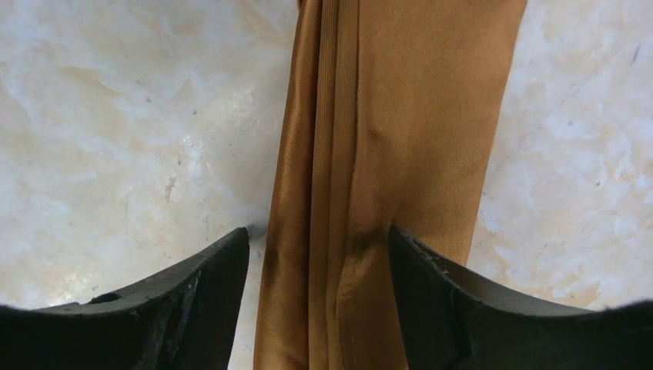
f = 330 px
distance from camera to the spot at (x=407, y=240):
5 inches
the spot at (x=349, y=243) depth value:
5 inches
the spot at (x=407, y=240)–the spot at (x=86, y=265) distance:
6 inches
